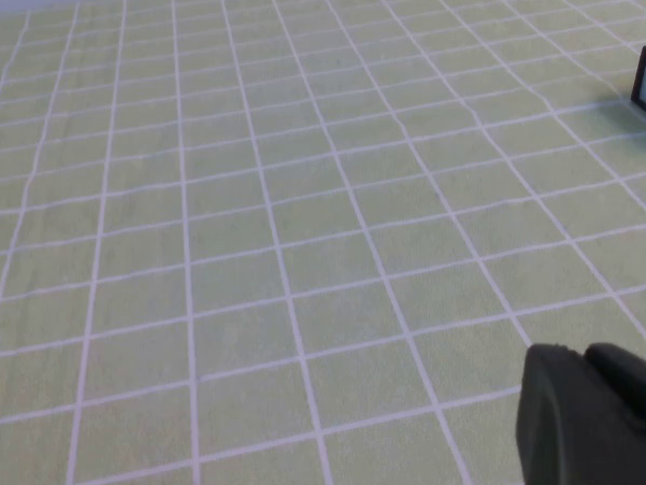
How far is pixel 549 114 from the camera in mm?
437

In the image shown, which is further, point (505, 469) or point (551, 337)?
point (551, 337)

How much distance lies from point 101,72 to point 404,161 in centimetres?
30.3

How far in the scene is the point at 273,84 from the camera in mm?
518

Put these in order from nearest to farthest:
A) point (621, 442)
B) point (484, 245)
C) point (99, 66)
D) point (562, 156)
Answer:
point (621, 442)
point (484, 245)
point (562, 156)
point (99, 66)

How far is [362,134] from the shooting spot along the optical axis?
1.459 feet

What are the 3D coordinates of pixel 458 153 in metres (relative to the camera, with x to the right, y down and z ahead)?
(0.086, -0.057, 0.414)

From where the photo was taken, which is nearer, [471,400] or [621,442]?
[621,442]

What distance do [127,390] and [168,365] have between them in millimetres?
21

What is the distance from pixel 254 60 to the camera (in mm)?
557

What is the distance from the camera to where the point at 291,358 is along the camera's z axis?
0.966 ft

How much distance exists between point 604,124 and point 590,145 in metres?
0.028

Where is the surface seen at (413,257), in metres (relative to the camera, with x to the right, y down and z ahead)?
(0.047, 0.008, 0.341)

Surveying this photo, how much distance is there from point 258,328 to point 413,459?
3.95 inches

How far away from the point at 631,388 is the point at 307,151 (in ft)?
1.155

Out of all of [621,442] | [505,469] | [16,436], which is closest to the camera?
[621,442]

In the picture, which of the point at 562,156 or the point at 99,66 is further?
the point at 99,66

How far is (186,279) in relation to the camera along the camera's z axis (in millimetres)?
345

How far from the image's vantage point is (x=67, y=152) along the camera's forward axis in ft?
1.525

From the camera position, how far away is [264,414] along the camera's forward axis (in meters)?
0.272

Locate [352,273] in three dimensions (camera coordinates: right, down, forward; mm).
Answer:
(15, 16, 336)

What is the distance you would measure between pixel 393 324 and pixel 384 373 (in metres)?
0.030

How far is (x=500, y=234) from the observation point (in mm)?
347
